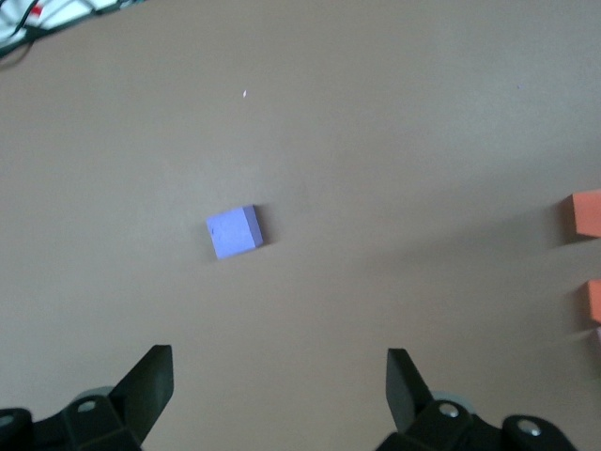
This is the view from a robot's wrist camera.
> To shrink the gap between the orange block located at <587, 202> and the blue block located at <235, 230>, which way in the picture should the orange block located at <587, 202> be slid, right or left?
left
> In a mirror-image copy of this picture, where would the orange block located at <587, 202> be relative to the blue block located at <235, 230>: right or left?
left
